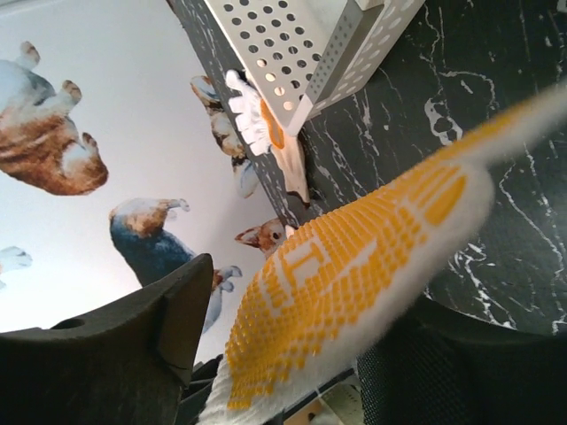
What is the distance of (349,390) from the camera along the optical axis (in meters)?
0.885

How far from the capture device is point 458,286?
0.324 m

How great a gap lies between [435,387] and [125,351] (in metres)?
0.059

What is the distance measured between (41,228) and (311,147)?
577mm

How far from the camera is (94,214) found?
71.4 centimetres

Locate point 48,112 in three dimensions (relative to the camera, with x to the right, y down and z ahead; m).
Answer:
(-0.474, -0.208, 0.690)

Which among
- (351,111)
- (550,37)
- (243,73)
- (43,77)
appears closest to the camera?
(550,37)

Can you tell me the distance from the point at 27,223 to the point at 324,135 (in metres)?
0.622

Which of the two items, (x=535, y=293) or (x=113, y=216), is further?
(x=113, y=216)

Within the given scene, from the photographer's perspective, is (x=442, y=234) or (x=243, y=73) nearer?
(x=442, y=234)

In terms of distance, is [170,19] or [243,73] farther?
[170,19]

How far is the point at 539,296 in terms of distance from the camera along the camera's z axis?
0.247 meters

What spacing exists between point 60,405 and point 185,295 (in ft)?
0.177

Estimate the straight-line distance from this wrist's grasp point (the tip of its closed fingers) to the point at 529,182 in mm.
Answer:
171

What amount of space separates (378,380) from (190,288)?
64 millimetres

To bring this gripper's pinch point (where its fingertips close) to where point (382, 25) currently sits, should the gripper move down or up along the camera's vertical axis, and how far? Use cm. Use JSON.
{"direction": "up", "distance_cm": 13.4}

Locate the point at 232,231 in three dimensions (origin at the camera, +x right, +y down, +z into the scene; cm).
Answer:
(-11.9, 3.5, 80.7)

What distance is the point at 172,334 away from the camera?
0.311ft

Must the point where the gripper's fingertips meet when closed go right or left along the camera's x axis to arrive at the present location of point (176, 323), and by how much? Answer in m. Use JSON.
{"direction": "left", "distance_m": 0.028}

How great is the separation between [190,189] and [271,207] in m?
0.192

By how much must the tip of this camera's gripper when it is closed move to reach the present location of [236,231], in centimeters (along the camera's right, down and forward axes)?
(-10.9, 1.6, 66.1)

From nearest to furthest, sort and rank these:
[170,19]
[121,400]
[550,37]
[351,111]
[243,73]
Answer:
[121,400] → [550,37] → [351,111] → [243,73] → [170,19]

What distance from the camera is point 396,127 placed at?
0.295 metres

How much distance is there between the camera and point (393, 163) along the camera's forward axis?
0.321 meters

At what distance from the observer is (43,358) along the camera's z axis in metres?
0.045

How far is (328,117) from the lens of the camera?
1.257 feet

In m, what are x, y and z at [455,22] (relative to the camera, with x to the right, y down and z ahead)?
(0.102, -0.115, 0.204)
